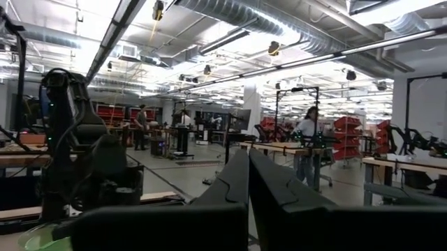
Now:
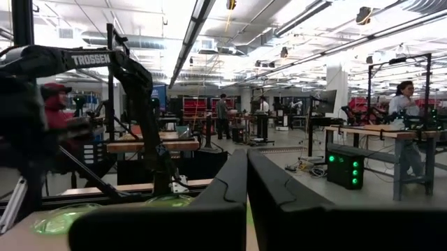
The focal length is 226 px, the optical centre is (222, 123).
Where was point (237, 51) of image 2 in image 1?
[161, 62]
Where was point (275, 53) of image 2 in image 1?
[199, 69]
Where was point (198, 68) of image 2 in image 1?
[117, 74]
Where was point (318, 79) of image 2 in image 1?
[236, 98]
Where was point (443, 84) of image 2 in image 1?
[326, 111]
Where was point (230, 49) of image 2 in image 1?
[154, 59]
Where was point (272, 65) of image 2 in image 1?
[196, 80]
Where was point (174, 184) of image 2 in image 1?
[70, 206]
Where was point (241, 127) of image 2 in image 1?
[161, 140]
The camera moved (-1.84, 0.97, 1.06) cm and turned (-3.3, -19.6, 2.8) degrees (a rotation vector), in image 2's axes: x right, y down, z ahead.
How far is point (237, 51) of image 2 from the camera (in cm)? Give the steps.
Same point in image 1: (161, 62)
Lens distortion: small
Without the rotation = (161, 62) rotated by (3.3, 19.6, -2.8) degrees = (236, 51)
Shift in x = 236 − 237 = -1 px, too small to triangulate
Depth by eye ≈ 548.4 cm
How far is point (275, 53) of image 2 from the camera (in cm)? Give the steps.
Same point in image 1: (199, 69)
Lens distortion: small
Without the rotation = (199, 69) rotated by (3.3, 19.6, -2.8) degrees = (275, 53)
Shift in x = 275 − 275 = 0 px, too small to triangulate
Depth by eye ≈ 555.3 cm
